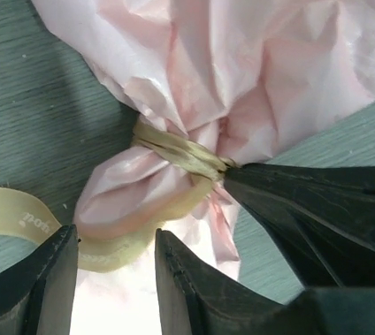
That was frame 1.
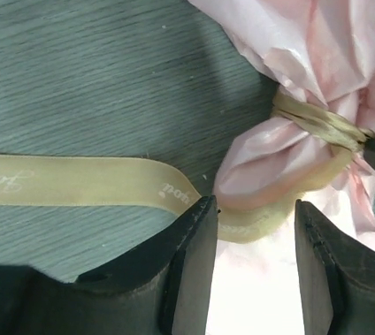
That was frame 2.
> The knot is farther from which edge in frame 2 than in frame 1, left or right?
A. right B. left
B
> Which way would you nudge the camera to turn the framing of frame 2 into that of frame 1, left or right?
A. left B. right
B
